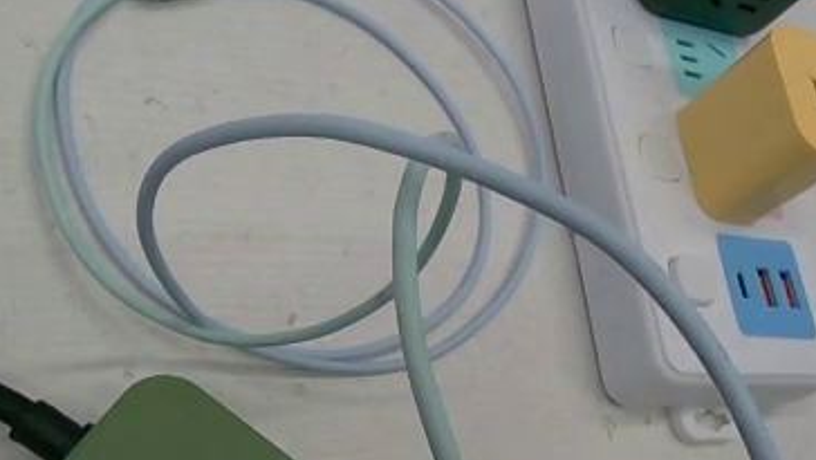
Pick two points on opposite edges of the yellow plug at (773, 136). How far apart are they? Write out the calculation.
Physical size ≈ 4.2 cm
Edge pixels: (731, 68), (805, 187)
Size in pixels = √((805 - 731)² + (187 - 68)²) = 140 px
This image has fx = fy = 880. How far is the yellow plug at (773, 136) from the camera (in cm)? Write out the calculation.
Distance = focal length · physical size / size in pixels = 880 · 4.2 / 140 = 26.4 cm
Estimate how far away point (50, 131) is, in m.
0.215
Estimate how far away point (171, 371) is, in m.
0.209
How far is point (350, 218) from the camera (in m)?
0.246
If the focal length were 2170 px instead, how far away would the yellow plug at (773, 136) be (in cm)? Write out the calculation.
Distance = focal length · physical size / size in pixels = 2170 · 4.2 / 140 = 65.1 cm
